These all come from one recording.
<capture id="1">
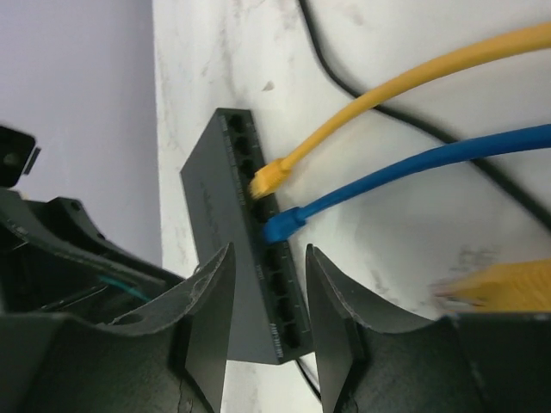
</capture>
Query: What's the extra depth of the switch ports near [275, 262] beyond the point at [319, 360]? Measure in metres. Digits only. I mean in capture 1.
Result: 0.092
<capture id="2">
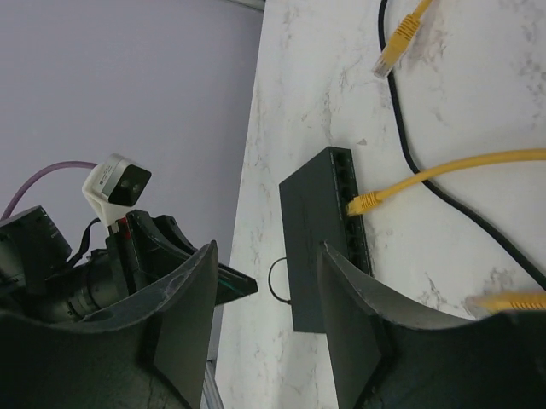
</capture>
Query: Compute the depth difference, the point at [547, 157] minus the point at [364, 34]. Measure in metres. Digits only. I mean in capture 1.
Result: -0.049
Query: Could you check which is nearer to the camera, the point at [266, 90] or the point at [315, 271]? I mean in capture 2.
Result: point at [315, 271]
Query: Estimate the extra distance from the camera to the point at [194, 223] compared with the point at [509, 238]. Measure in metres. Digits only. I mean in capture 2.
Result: 0.446
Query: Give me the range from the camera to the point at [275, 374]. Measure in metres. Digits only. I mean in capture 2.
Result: 0.429
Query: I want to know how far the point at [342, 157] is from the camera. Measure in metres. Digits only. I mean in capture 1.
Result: 0.159
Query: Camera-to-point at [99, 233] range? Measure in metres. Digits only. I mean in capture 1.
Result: 0.237
